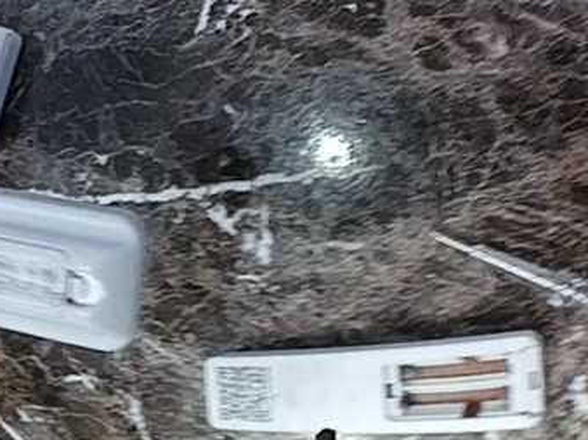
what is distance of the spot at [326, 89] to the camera 27.5 centimetres
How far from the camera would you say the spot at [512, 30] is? 23.4 centimetres
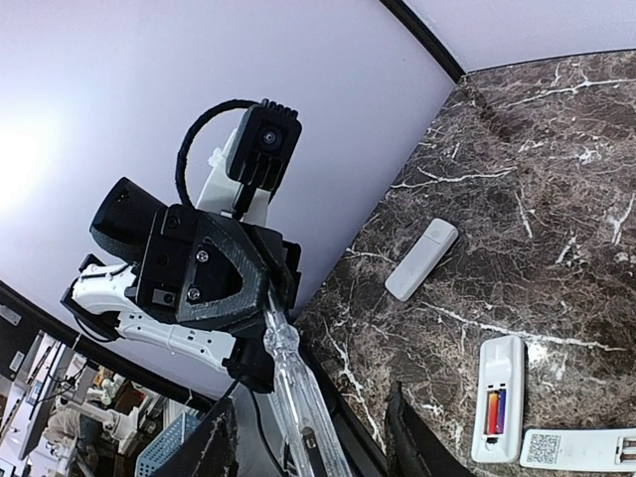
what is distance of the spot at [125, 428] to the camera 101.3 centimetres
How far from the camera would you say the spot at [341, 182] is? 71.0 centimetres
